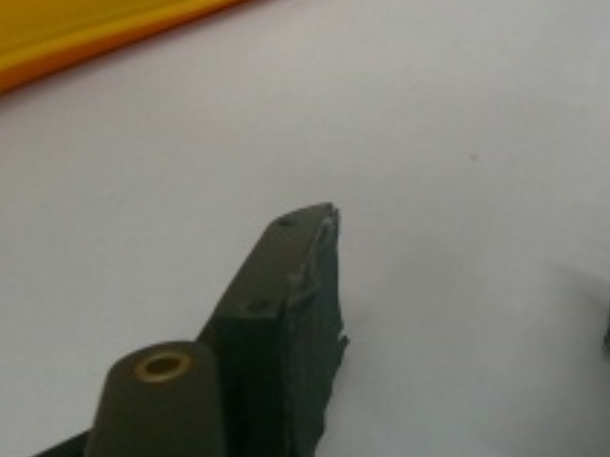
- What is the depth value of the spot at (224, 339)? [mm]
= 71
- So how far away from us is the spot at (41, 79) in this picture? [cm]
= 16.8
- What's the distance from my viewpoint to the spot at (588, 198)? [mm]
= 120
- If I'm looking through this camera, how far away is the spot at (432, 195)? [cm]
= 12.8
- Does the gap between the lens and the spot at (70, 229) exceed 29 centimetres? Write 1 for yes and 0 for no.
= 0
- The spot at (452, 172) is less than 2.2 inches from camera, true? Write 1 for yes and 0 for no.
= 0
